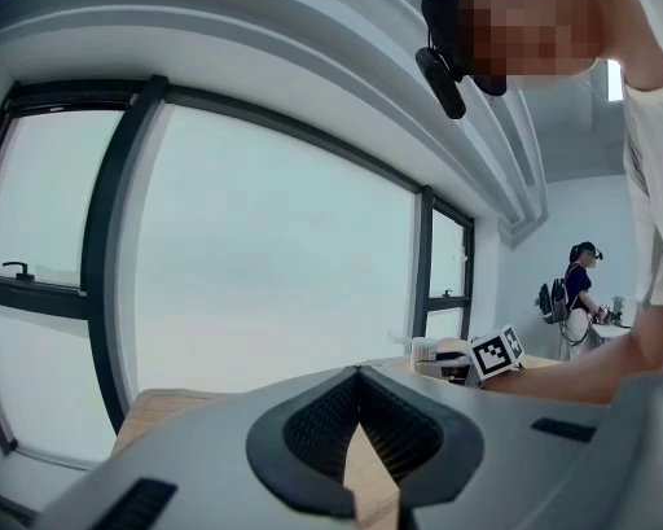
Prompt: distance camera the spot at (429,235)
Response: 1321 millimeters.

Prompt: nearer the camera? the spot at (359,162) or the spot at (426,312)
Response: It looks like the spot at (359,162) is nearer.

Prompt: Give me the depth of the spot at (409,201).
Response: It's about 1373 millimeters away.

